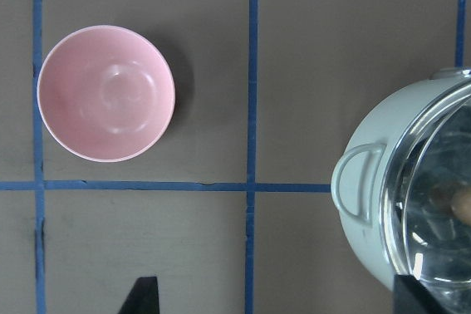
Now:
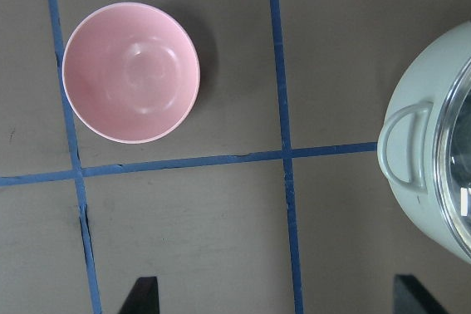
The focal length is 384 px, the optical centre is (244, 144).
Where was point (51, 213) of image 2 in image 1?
[6, 223]
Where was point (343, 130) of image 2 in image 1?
[306, 169]
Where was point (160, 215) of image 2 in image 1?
[118, 236]
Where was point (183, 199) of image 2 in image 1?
[144, 222]
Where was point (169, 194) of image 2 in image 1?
[130, 216]
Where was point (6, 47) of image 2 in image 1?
out of view
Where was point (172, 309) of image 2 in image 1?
out of view
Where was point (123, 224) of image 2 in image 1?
[79, 242]
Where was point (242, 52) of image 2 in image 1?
[218, 85]
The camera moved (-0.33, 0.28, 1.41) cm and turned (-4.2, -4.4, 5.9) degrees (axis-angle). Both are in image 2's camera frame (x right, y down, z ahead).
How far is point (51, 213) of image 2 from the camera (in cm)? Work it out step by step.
In image 1: (6, 223)
Lens distortion: small
Corrected for the turn = (6, 223) rotated by (4.2, 4.4, -5.9) degrees = (55, 213)
Shift in x = 55 − 51 = 4 px, too small to triangulate
Estimated depth ≈ 44.9 cm
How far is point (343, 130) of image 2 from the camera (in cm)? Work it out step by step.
In image 1: (306, 169)
Lens distortion: small
Corrected for the turn = (306, 169) rotated by (4.2, 4.4, -5.9) degrees = (337, 133)
Shift in x = 337 − 343 = -6 px, too small to triangulate
Estimated depth ≈ 42.5 cm
